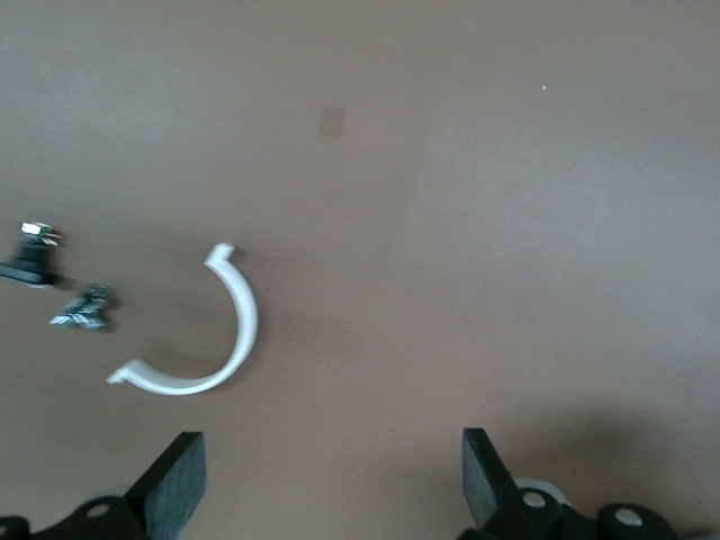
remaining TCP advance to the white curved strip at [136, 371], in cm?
29.8 cm
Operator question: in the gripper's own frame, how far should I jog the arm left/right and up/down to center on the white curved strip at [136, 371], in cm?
left 23.5 cm and down 6.9 cm
